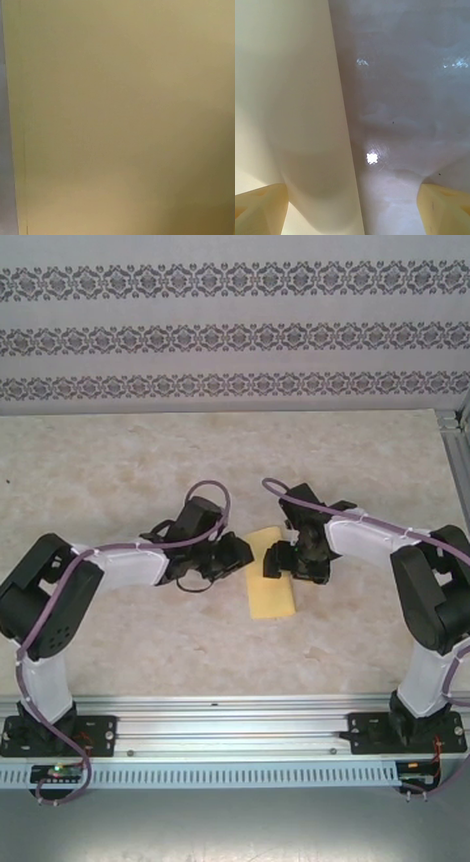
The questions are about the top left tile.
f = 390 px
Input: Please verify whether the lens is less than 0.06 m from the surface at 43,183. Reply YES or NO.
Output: NO.
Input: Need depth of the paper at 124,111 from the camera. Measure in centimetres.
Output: Its depth is about 12.4 cm.
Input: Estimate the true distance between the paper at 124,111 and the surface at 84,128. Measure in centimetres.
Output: My estimate is 1.4 cm.
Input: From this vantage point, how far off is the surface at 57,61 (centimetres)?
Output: Looks like 11.4 cm.
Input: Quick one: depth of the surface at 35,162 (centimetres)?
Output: Depth: 11.3 cm.
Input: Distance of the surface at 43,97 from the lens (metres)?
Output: About 0.113 m.
